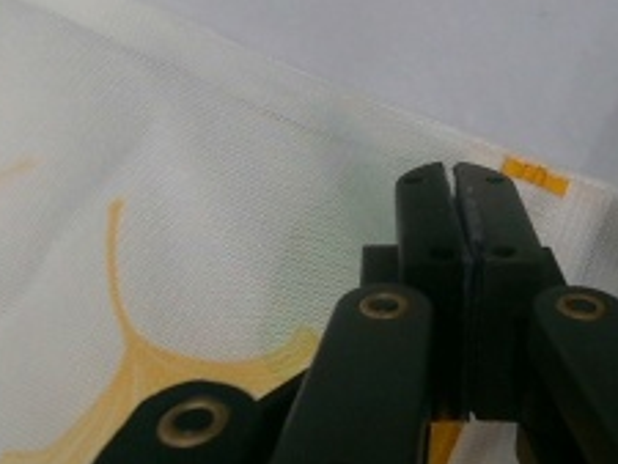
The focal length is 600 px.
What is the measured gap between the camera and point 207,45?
0.14 metres

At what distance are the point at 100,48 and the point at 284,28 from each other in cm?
4.0

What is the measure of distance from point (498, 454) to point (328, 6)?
10.0 cm

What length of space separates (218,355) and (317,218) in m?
0.03

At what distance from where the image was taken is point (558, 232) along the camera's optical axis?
103 millimetres

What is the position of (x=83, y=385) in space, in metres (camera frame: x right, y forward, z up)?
(-0.038, 0.111, -0.027)

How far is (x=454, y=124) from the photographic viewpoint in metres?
0.12

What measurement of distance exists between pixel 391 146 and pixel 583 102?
41mm

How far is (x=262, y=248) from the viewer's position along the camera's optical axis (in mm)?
114

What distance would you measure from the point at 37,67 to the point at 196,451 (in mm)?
111

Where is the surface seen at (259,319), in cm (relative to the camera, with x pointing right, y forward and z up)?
(-0.8, 10.9, -1.6)

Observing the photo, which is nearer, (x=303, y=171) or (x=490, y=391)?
(x=490, y=391)

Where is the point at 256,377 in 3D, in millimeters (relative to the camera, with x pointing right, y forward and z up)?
(-8, 105, -25)

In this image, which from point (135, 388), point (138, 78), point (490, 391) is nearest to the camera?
point (490, 391)

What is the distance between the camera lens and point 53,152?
0.13 meters

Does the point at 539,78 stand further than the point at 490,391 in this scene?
Yes

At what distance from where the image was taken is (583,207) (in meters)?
0.10

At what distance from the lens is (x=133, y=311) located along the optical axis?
0.11 metres

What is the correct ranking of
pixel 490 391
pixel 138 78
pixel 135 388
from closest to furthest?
pixel 490 391
pixel 135 388
pixel 138 78

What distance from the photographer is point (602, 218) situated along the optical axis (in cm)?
10.3

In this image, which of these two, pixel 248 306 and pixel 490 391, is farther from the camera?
pixel 248 306

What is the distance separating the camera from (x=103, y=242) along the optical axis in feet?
0.40

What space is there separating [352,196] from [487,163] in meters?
0.03
